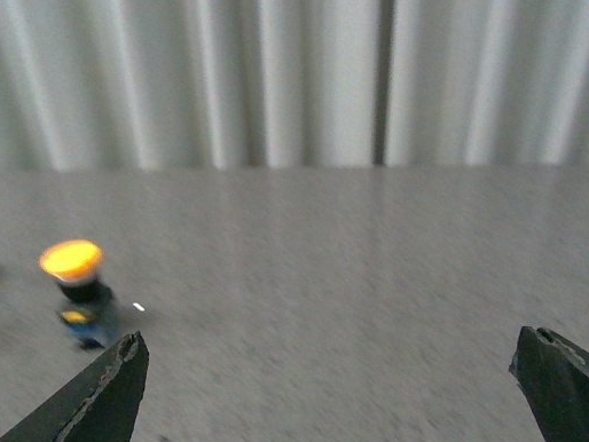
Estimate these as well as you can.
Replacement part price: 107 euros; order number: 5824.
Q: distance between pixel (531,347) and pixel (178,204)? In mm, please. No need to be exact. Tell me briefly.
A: approx 512 mm
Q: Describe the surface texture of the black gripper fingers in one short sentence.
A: They have a ridged, grid-like texture.
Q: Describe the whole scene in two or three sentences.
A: A small upright object with a yellow-orange round top, a black neck and a bluish lower part stands on the left side of a grey surface, with a small white item beside it. Pale, pleated curtain-like fabric hangs behind the surface. Two black gripper fingers reach in from the lower corners.
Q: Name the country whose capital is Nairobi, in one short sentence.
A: Nairobi is the capital of Kenya.
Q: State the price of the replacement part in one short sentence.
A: The replacement part costs 107 euros.
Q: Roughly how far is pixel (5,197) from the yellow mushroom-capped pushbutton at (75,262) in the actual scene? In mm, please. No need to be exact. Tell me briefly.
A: approx 406 mm
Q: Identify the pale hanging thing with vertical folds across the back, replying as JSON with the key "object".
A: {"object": "curtain"}
